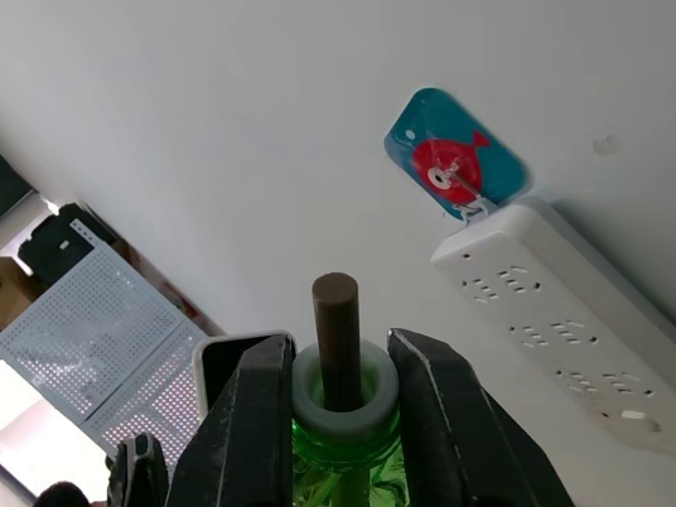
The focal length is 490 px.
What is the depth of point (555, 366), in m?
0.291
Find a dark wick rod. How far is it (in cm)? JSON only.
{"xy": [334, 320], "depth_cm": 7.9}
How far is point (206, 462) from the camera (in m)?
0.065
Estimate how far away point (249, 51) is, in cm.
33.0
